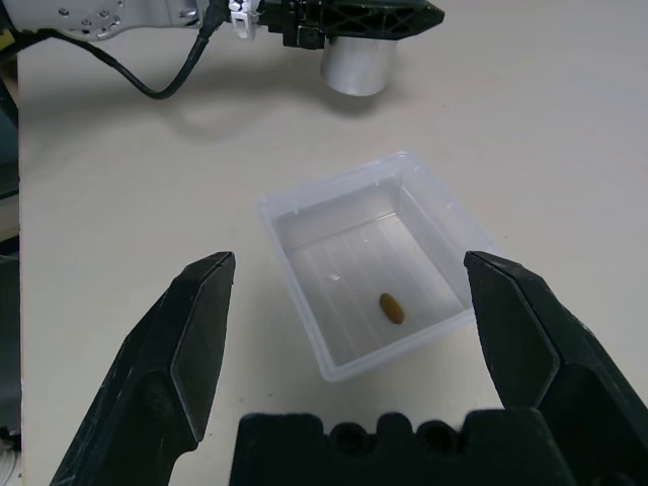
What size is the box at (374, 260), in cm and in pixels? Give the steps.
True span: about 11.8 cm
Edge pixels: (292, 293), (475, 222)
Span in pixels = sqrt((475 - 292)^2 + (293 - 222)^2) = 196 px
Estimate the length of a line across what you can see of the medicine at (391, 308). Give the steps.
True span: about 1.9 cm
Edge pixels: (380, 295), (401, 321)
Span in pixels = sqrt((401 - 380)^2 + (321 - 295)^2) = 33 px
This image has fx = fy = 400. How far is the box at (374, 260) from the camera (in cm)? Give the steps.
Depth = focal length * true span / span in pixels = 400 * 11.8 / 196 = 24.1 cm
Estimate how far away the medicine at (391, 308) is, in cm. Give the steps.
Depth = focal length * true span / span in pixels = 400 * 1.9 / 33 = 23.0 cm
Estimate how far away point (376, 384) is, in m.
0.198
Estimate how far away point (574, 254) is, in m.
0.236
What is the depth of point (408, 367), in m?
0.203
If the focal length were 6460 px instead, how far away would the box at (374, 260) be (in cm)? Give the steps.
Depth = focal length * true span / span in pixels = 6460 * 11.8 / 196 = 388.9 cm
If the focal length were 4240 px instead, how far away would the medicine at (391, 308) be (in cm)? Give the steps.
Depth = focal length * true span / span in pixels = 4240 * 1.9 / 33 = 244.1 cm
